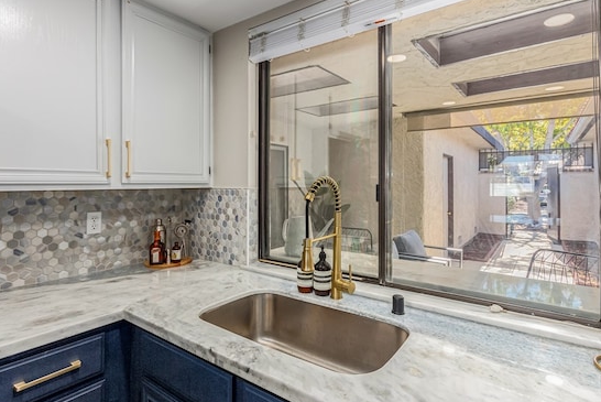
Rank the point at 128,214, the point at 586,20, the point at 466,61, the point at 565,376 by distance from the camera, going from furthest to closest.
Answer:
the point at 128,214 > the point at 466,61 > the point at 586,20 > the point at 565,376

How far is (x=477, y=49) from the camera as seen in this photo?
1314 millimetres

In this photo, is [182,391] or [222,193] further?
[222,193]

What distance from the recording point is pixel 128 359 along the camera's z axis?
51.7 inches

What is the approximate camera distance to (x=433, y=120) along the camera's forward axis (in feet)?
4.90

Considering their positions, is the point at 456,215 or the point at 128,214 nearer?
the point at 456,215

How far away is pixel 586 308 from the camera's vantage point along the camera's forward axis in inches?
42.2

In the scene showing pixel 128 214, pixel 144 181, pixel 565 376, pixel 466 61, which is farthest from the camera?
pixel 128 214

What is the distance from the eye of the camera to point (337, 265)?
143 centimetres

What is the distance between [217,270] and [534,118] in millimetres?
1659

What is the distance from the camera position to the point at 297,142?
5.99ft

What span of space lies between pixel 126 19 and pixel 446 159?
165 centimetres

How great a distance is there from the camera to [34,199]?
156 centimetres

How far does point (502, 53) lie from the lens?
125cm

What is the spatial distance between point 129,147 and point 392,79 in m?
1.29

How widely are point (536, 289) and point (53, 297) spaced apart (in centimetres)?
192

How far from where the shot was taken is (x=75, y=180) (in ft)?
4.57

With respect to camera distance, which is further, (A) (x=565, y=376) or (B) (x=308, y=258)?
(B) (x=308, y=258)

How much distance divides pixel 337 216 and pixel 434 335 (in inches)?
23.6

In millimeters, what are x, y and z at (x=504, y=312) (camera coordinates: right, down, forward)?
(736, 399, 1165)

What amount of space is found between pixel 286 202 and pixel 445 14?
119 centimetres

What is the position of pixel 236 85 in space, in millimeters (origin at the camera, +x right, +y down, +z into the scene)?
(-378, -683, 1878)

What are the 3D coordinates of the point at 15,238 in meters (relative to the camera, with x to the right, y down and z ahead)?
(-1.31, 0.17, 1.51)
